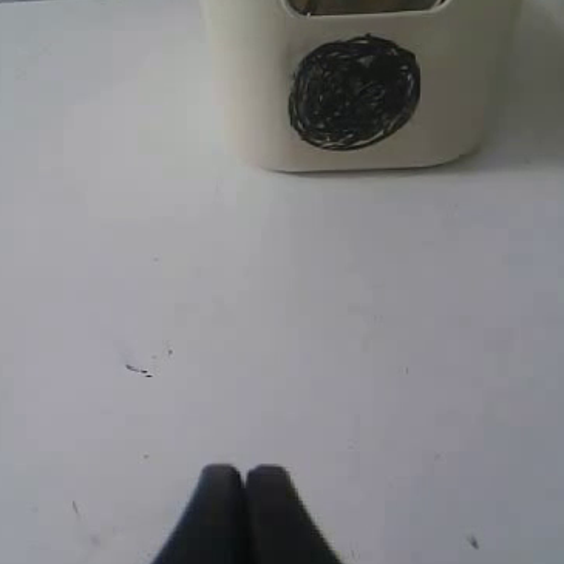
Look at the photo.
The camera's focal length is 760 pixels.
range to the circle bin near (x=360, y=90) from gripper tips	28.5 cm
